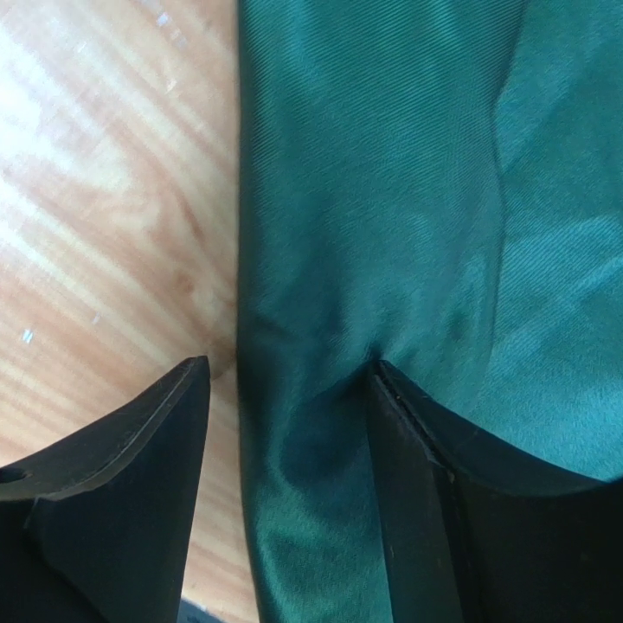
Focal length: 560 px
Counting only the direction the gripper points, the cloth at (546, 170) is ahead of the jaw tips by 0.05 metres.
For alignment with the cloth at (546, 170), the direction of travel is right.
